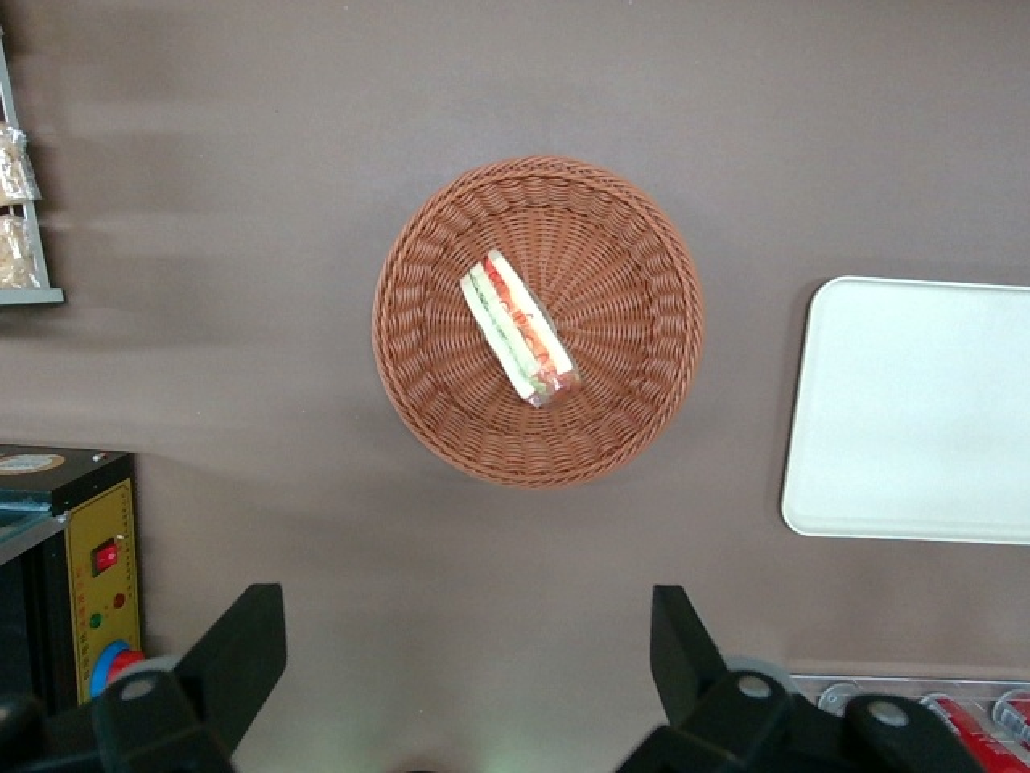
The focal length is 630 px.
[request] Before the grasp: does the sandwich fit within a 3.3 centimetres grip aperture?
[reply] No
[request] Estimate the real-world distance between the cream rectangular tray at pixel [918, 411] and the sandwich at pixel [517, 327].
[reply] Close to 42.8 centimetres.
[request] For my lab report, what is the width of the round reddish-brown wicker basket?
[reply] The round reddish-brown wicker basket: about 29.3 centimetres.
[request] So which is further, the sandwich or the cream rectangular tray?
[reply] The more distant is the cream rectangular tray.
